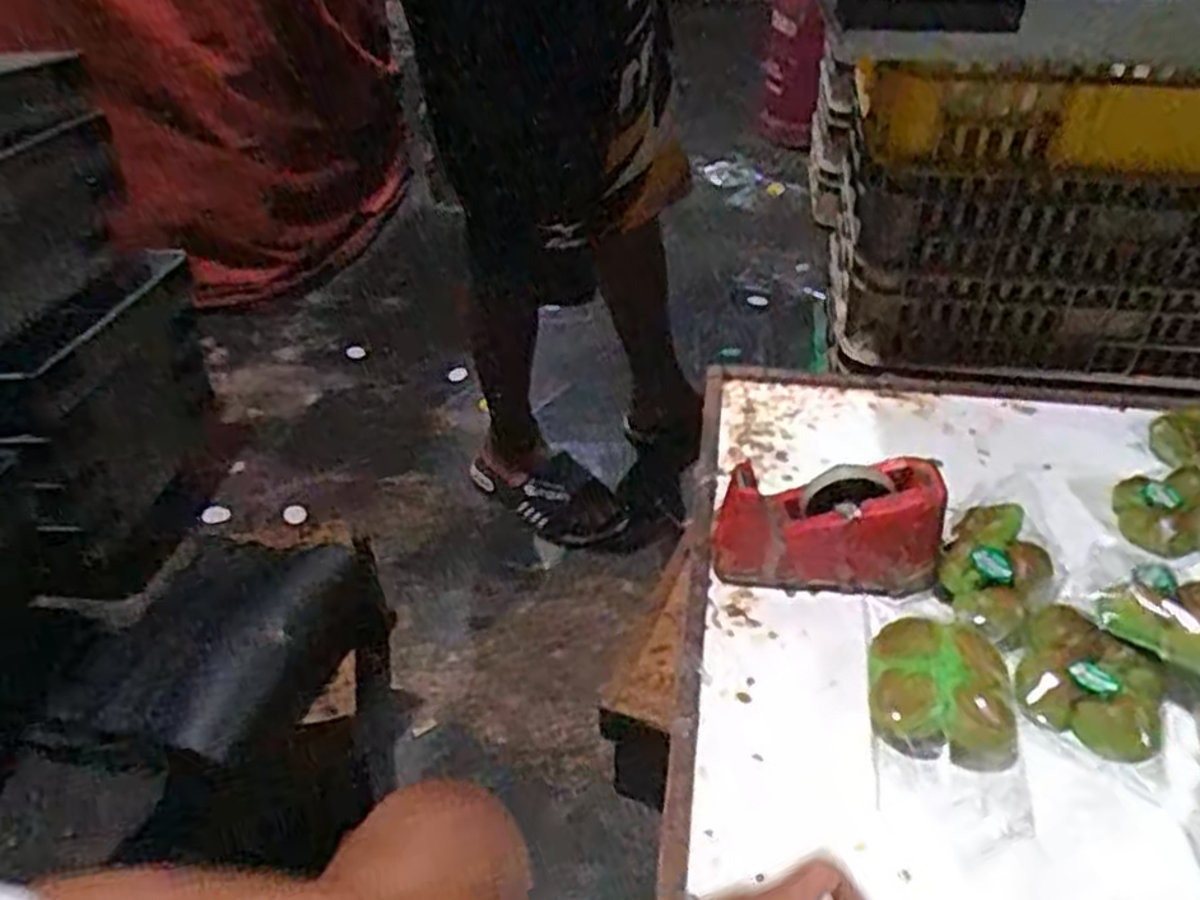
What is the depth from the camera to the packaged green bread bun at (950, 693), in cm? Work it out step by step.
Edges: (955, 621), (956, 764)
True span parallel to the image plane ~ 11.5 cm
Span in pixels = sqrt((956 - 955)**2 + (764 - 621)**2) = 143 px
Focal length ~ 930 px
Depth = focal length * true span / span in pixels = 930 * 11.5 / 143 = 74.8 cm
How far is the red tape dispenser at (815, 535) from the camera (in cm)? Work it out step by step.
Edges: (712, 526), (944, 526)
True span parallel to the image plane ~ 21.4 cm
Span in pixels = 944 - 712 = 232 px
Depth = focal length * true span / span in pixels = 930 * 21.4 / 232 = 85.8 cm
